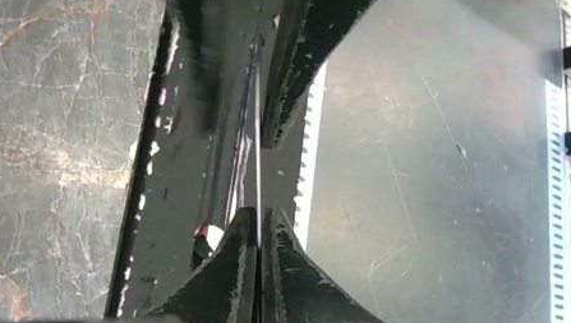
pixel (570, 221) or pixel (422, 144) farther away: Pixel (570, 221)
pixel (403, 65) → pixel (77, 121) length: 29 cm
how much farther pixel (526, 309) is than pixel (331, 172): 14 cm
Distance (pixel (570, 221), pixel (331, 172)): 37 cm
